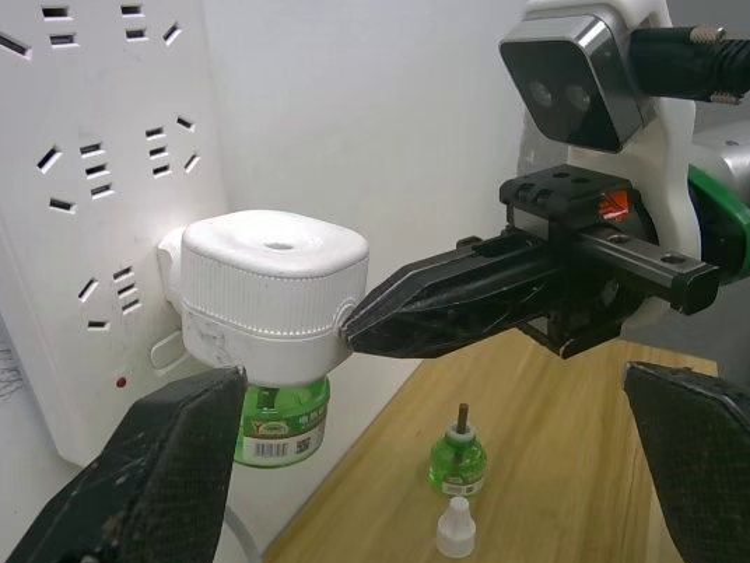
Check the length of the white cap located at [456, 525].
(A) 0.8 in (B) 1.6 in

B

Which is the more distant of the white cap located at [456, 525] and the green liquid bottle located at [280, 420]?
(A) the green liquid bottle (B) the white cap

B

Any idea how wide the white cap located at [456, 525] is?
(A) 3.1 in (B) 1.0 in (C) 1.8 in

B

